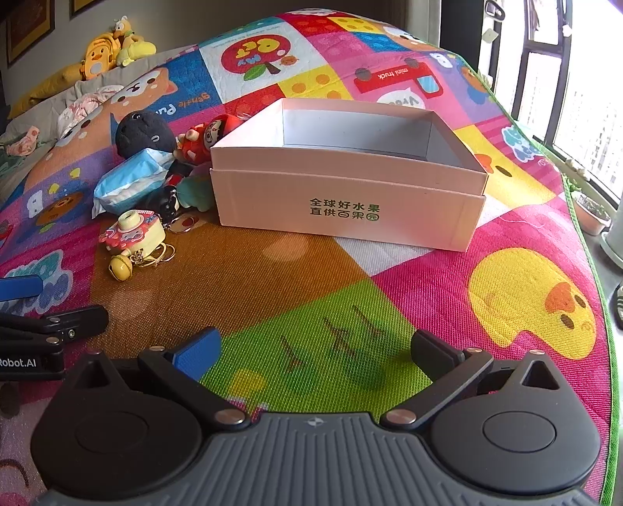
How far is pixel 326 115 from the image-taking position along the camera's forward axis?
33.5 cm

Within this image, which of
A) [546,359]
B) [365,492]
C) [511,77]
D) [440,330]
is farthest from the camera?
[511,77]

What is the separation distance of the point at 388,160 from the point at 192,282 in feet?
0.502

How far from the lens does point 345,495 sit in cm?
3.6

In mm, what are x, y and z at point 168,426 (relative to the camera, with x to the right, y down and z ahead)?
(-31, 35, 49)

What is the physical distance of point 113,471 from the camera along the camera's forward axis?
32 mm

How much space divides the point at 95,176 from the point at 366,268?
412mm

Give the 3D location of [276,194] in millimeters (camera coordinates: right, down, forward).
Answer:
(-28, -48, 202)

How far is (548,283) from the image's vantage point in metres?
0.182

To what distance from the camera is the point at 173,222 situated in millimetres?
238

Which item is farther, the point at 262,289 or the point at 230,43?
the point at 230,43

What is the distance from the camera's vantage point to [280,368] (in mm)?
142

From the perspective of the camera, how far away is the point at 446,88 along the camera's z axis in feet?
1.396

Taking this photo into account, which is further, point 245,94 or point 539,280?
point 245,94

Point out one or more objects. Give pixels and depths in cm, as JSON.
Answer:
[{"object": "red doll", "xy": [206, 136], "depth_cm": 26.2}, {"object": "small dark toy", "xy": [168, 202], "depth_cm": 22.2}, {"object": "box", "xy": [350, 202], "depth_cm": 19.7}]

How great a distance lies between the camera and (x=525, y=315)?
0.163 meters

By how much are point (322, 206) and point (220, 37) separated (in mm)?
541

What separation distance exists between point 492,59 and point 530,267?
3.928 metres
